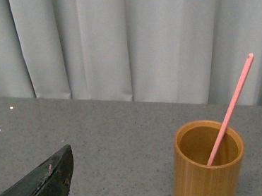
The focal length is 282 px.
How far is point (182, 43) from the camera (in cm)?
55.2
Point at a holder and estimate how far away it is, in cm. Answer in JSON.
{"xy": [208, 192], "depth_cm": 31.6}
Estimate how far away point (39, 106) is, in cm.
61.5
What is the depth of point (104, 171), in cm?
45.7
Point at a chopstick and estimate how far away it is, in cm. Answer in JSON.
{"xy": [230, 108], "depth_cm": 34.5}
